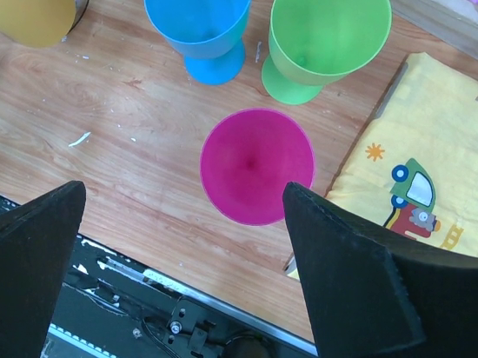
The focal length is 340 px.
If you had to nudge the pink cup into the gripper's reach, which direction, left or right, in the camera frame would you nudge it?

Left.

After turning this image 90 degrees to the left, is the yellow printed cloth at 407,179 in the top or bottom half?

Top.

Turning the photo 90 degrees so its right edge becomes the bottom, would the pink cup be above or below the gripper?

Below.

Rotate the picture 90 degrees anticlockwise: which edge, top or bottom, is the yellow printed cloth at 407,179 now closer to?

Top.

